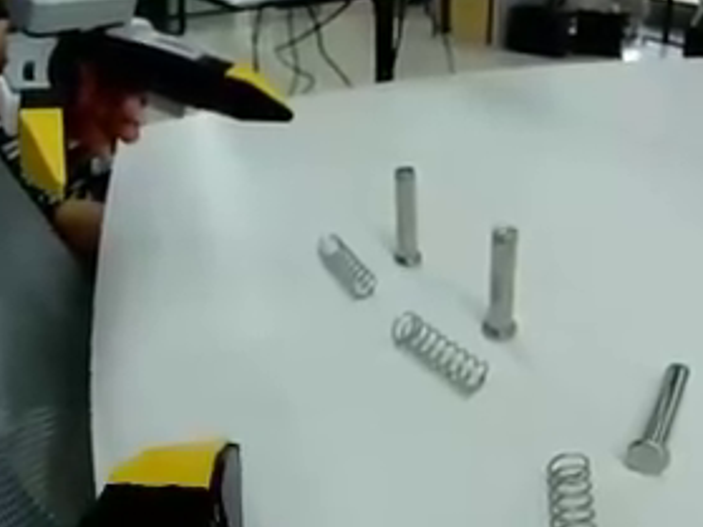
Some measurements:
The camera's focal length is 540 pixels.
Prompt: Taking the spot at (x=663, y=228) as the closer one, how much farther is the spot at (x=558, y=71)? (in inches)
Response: 18.5

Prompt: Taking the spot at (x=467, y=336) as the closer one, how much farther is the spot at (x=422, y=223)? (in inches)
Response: 4.3

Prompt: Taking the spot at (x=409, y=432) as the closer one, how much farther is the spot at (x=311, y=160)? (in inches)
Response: 11.1

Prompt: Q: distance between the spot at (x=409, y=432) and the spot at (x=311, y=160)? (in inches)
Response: 13.1

